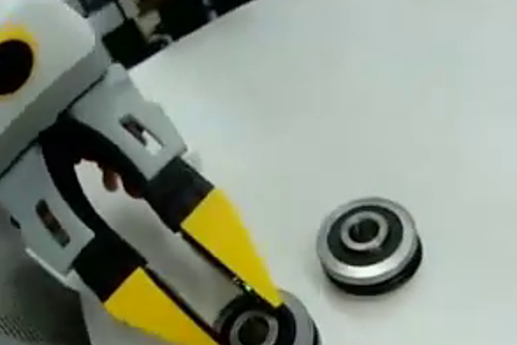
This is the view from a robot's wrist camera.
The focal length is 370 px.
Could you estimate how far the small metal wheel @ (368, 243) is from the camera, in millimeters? 142 millimeters.
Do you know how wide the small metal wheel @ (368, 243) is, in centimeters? 4.0 centimeters.
